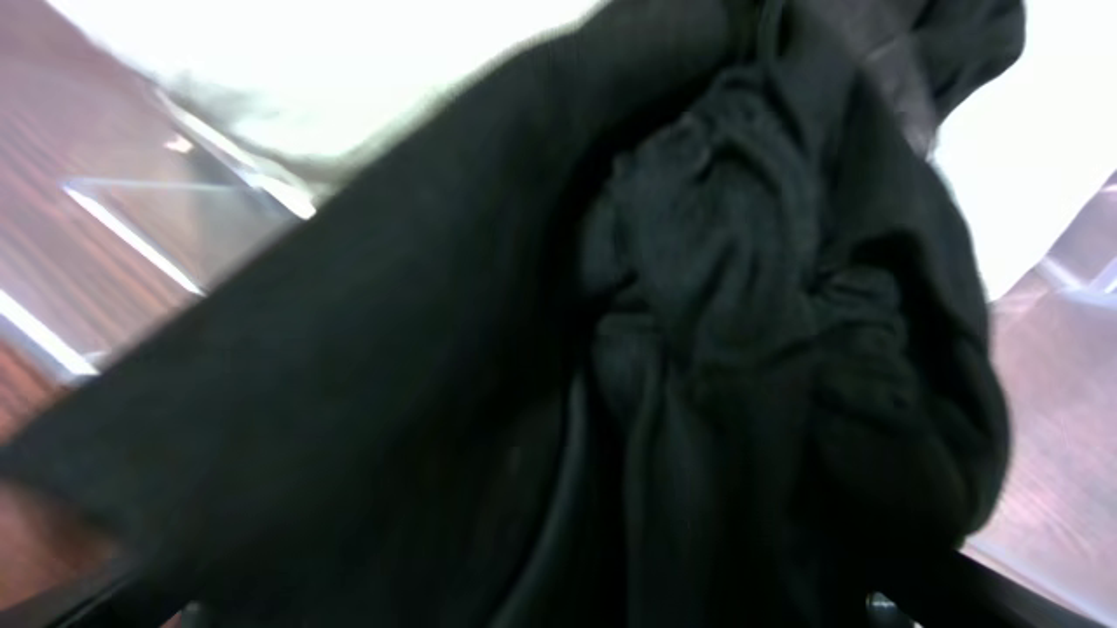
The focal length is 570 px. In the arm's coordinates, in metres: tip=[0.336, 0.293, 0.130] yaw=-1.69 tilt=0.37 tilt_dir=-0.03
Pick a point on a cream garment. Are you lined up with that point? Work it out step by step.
Cream garment: at (316, 75)
Going straight down, the gripper lands at: (566, 377)
Error right in the image ~ -0.062 m
Error up in the image ~ 0.090 m
Image right, in the arm's axes = (cos(yaw), sin(yaw)) = (cos(-1.69), sin(-1.69)) = (-0.119, -0.993)
Image up, in the arm's axes = (-sin(yaw), cos(yaw)) = (0.993, -0.119)
Move = error right * image right + error up * image up = -0.062 * (-0.119, -0.993) + 0.090 * (0.993, -0.119) = (0.097, 0.051) m
New position = tip + move = (0.336, 0.293) + (0.097, 0.051) = (0.433, 0.344) m
Length of the move = sqrt(0.097**2 + 0.051**2) = 0.110 m
Lined up (within 0.02 m)? 0.110 >= 0.02, so no
